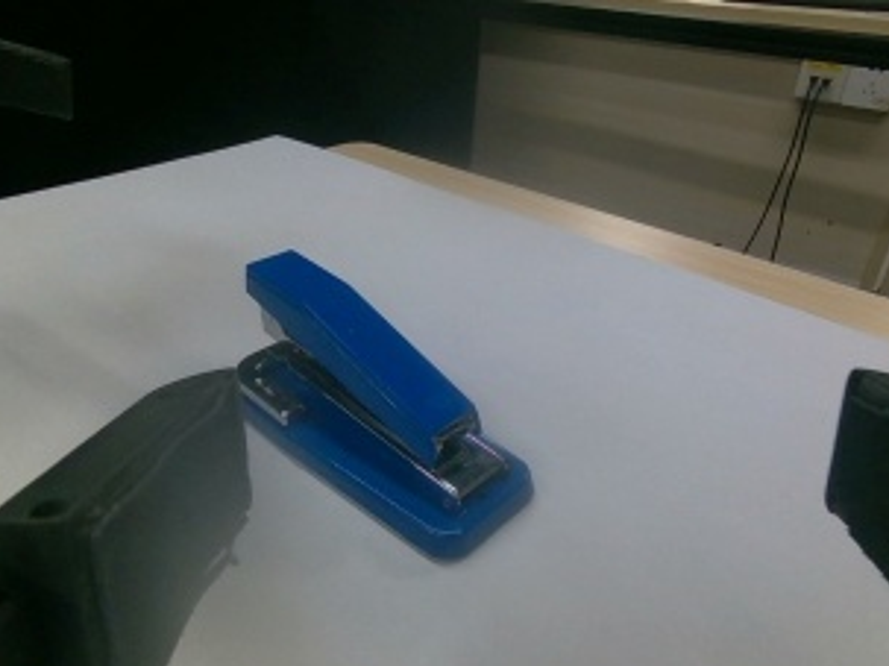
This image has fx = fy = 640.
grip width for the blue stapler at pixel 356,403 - 5.9 centimetres
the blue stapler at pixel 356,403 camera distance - 23.9 centimetres
